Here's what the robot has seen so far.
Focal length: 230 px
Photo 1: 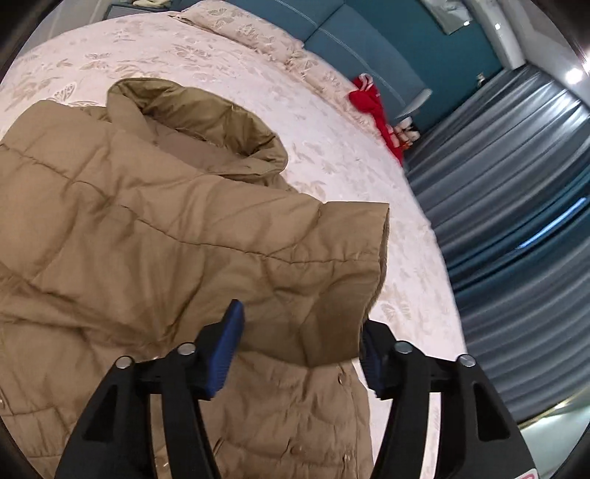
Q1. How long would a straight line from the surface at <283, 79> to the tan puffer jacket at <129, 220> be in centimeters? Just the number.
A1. 91.6

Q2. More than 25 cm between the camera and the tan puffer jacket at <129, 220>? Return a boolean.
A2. False

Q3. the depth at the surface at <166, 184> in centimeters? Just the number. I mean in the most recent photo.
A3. 16.1

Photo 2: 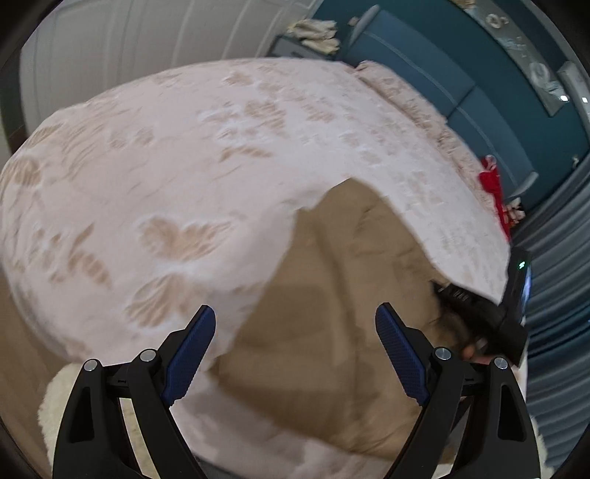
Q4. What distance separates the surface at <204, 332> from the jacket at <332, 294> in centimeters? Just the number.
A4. 10.0

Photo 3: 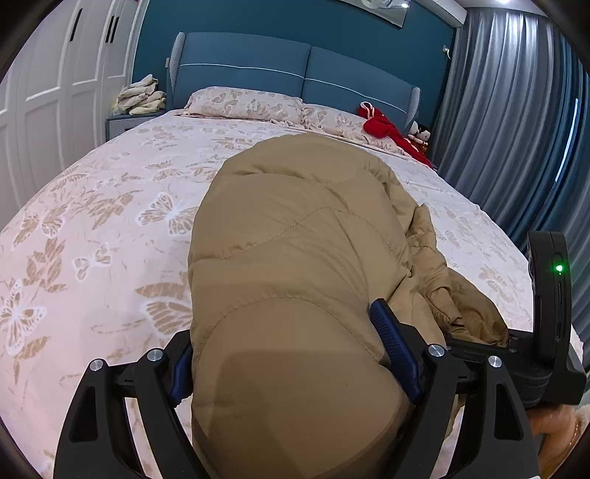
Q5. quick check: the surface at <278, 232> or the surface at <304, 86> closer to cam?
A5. surface at <278, 232>

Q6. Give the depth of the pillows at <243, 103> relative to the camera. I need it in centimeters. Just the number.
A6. 103.2

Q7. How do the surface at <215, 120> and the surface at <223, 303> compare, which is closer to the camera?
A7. surface at <223, 303>

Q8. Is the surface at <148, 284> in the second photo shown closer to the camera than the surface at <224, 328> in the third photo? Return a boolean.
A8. False

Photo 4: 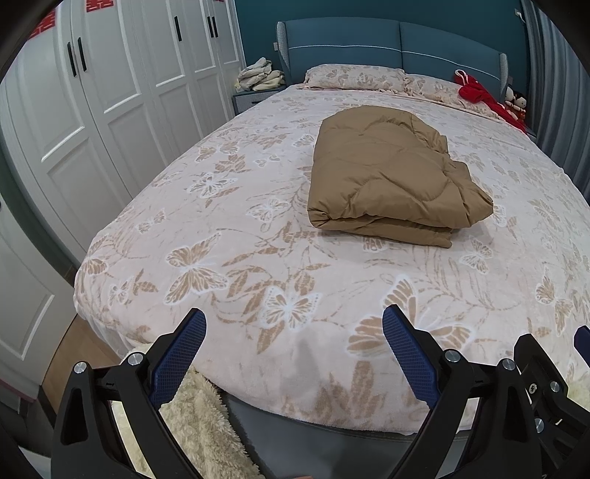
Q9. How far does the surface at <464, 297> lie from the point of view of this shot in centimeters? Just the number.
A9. 23.7

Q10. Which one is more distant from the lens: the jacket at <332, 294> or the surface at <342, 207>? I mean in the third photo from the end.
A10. surface at <342, 207>

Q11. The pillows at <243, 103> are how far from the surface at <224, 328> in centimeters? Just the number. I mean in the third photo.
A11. 127.0

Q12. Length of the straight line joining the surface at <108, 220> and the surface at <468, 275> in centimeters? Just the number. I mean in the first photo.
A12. 155.5

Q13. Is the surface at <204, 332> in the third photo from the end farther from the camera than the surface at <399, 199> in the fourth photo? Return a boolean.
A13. False

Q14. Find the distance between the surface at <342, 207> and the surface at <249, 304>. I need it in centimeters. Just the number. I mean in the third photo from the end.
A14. 13.4

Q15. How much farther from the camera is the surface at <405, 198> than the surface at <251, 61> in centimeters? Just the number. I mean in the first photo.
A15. 29.1

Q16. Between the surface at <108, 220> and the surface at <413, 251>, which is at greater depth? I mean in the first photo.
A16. surface at <413, 251>

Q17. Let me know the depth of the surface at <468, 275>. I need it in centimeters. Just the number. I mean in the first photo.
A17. 110.0

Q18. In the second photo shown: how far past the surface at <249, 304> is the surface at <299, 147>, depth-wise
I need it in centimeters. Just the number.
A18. 16.4

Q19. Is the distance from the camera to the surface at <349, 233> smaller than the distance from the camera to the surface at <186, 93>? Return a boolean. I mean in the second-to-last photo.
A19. True

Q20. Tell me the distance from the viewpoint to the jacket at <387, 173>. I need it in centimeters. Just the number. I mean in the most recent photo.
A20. 27.2

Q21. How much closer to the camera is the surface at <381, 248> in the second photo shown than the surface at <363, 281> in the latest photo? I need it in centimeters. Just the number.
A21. 5.1

